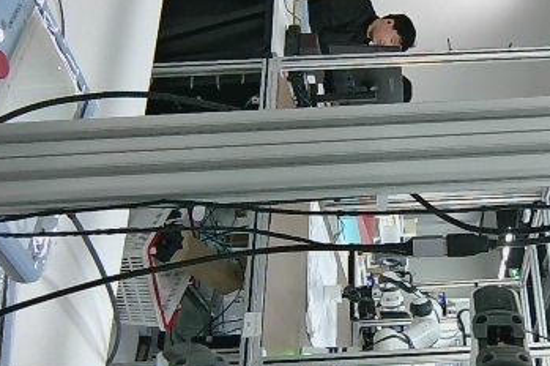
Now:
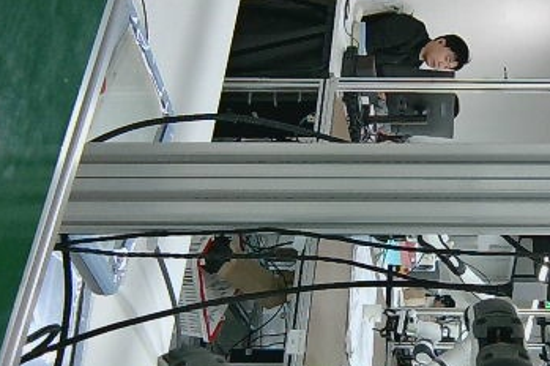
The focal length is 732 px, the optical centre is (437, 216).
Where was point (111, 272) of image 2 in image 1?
[31, 259]
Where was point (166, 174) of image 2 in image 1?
[57, 152]
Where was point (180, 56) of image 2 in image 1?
[101, 39]
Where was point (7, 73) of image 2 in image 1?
out of view
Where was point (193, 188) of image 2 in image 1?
[84, 165]
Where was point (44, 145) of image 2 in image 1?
out of view
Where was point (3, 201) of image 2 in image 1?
out of view
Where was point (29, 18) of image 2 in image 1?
out of view
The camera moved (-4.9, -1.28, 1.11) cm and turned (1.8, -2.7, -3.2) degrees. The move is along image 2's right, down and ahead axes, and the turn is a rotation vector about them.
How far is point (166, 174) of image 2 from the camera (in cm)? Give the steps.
In image 1: (57, 152)
Lens distortion: small
Corrected for the turn = (57, 152) rotated by (-1.8, 2.7, 3.2) degrees = (104, 157)
Shift in x = 104 - 166 = -62 px
Pixels from centre = 104 - 437 = -333 px
Depth = (focal length * move right - pixels from centre * move ahead) / shift = (732 * (-4.9) - (-333) * 1.11) / (-62) = (-3586.8 - (-369.63)) / (-62) = -3217.17 / (-62) = 51.9 cm
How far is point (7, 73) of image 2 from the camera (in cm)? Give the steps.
In image 1: out of view, so can't triangulate
Depth by eye ~ 31.3 cm
